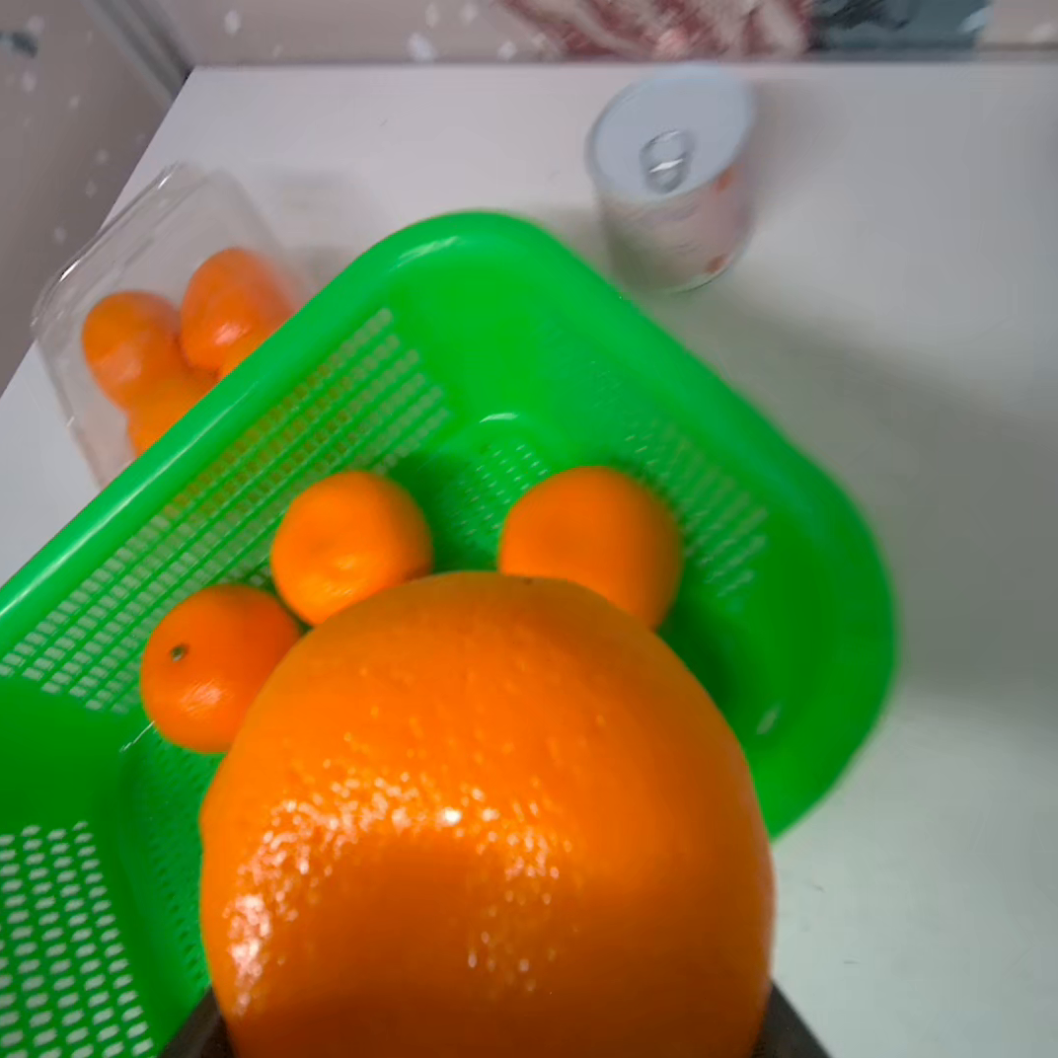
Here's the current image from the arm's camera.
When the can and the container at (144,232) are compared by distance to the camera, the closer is the can.
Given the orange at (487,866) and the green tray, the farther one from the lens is the green tray.
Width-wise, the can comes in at 2.9 inches.
